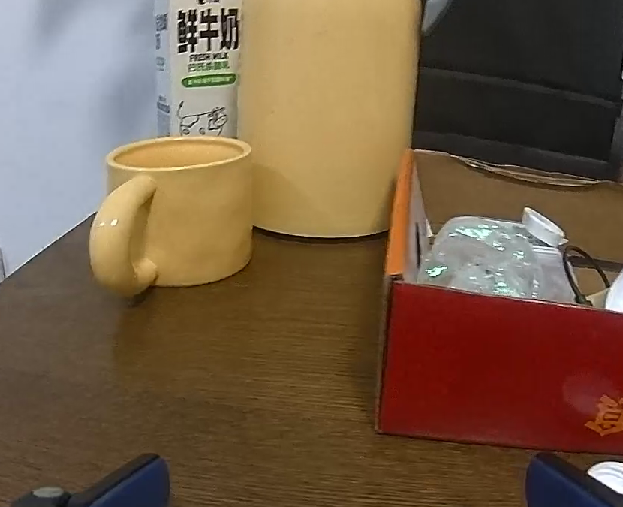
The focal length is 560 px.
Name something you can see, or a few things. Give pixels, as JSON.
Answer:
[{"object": "bottle cap", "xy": [619, 480]}]

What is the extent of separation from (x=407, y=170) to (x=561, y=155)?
0.250m

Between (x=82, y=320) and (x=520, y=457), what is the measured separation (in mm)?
240

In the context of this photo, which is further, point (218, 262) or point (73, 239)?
point (73, 239)

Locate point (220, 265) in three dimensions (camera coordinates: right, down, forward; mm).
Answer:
(-57, 7, 347)

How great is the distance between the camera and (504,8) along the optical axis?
1.547 feet

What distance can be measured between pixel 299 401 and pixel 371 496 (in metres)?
0.063

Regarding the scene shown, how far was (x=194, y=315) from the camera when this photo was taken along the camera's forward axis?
0.308 meters

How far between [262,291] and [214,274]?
0.107 feet

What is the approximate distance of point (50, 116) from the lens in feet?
2.308

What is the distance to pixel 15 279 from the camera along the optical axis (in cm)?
34.7

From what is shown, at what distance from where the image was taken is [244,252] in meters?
0.363

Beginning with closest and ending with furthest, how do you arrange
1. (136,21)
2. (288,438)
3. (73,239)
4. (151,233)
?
(288,438) → (151,233) → (73,239) → (136,21)

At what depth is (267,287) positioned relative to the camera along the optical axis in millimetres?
342

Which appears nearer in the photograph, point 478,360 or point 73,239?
point 478,360

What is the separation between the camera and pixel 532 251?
0.783 feet

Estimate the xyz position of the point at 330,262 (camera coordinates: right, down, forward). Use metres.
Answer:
(0.013, 0.006, 0.380)

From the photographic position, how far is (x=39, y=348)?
0.272 metres
